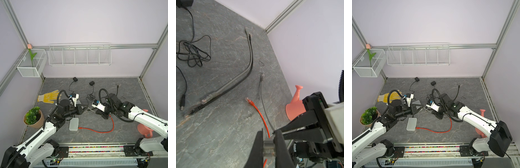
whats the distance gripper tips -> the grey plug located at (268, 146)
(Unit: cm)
1.4 cm.
